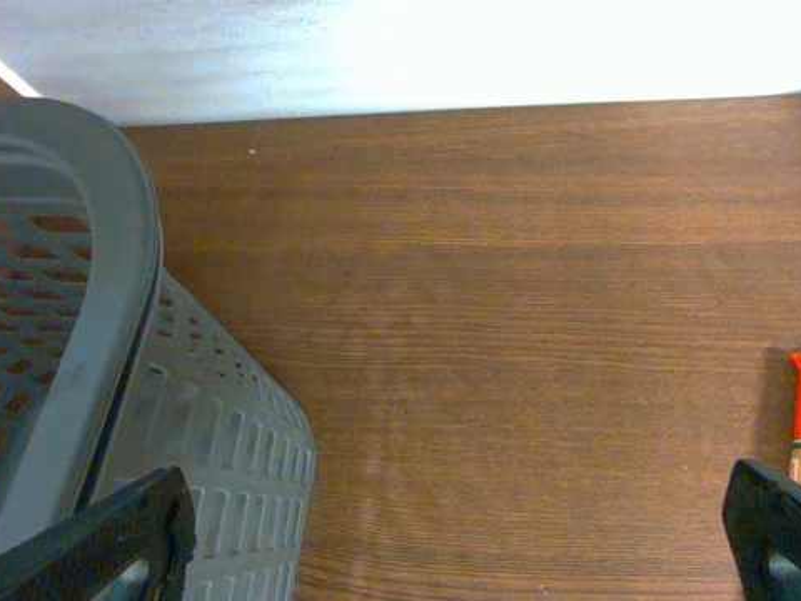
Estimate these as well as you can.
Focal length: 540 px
How far off is the grey perforated basket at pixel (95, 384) from the hand's fingertips? Spell it out.
Four inches.
